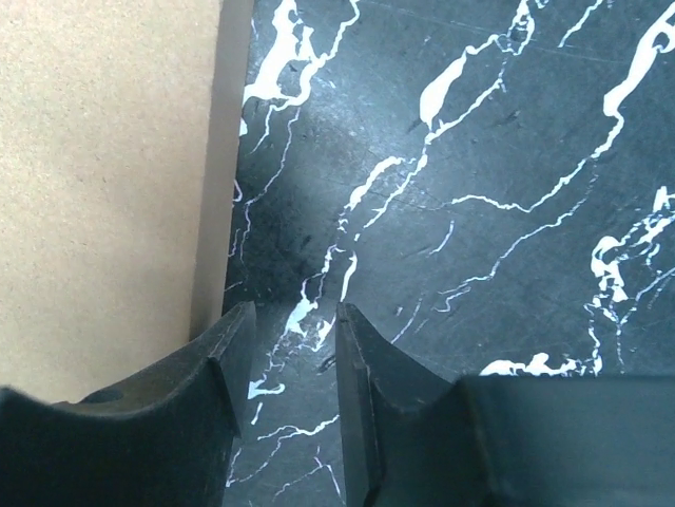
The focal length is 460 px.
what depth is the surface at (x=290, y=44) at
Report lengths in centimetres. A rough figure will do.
Depth: 16 centimetres.
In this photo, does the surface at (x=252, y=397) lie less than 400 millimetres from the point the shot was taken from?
yes
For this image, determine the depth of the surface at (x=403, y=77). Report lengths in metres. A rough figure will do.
Roughly 0.17 metres.
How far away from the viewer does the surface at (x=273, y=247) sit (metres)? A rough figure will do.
0.18 metres from the camera.
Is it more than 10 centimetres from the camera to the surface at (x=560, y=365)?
yes
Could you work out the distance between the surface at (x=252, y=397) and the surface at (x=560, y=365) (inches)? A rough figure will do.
About 5 inches, straight-line.
